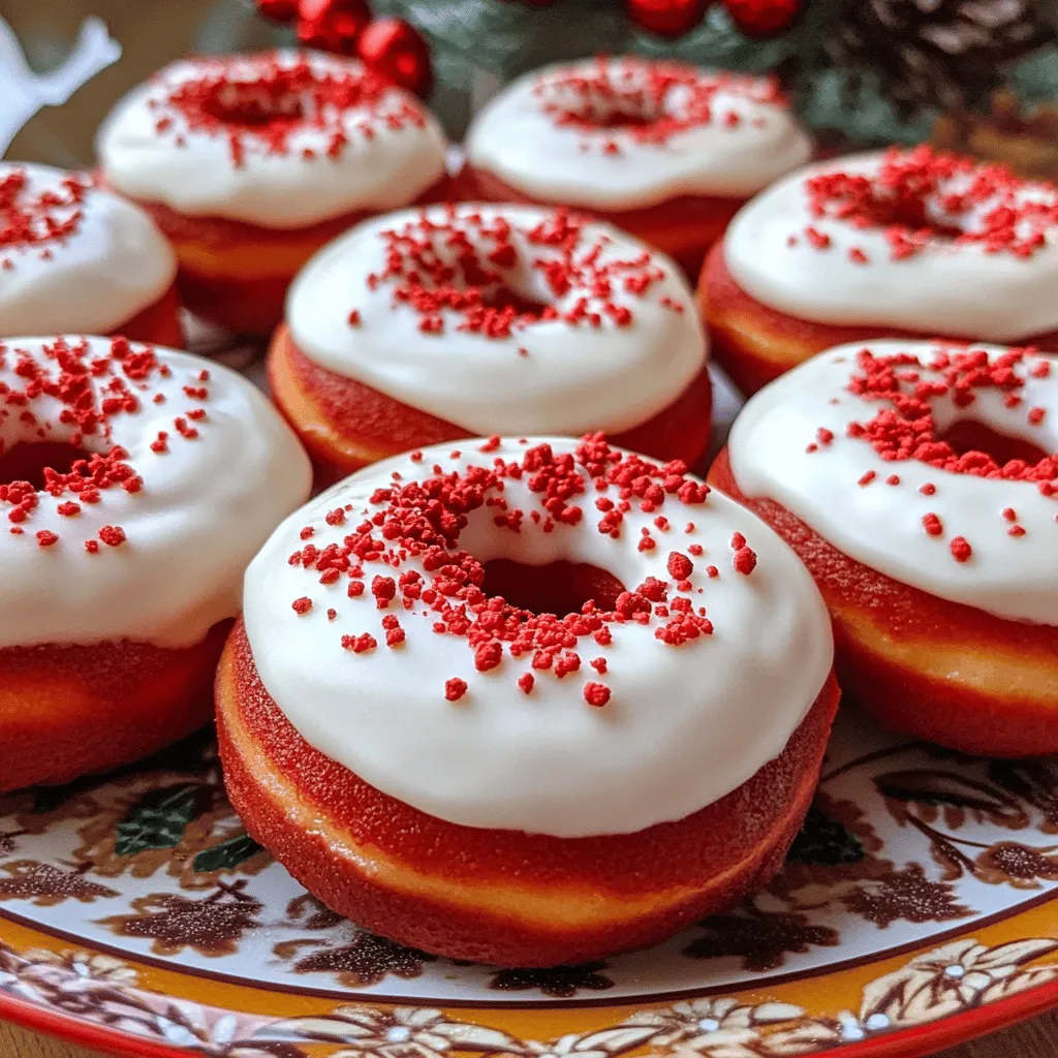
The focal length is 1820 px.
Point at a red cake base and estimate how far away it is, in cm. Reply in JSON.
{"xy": [404, 428], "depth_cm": 31.9}
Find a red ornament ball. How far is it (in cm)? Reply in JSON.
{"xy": [397, 54], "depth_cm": 43.9}
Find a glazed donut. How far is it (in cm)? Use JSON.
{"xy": [526, 697], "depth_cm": 24.7}
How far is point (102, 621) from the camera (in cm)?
27.0
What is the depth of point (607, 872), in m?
0.24
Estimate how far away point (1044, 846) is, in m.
0.27
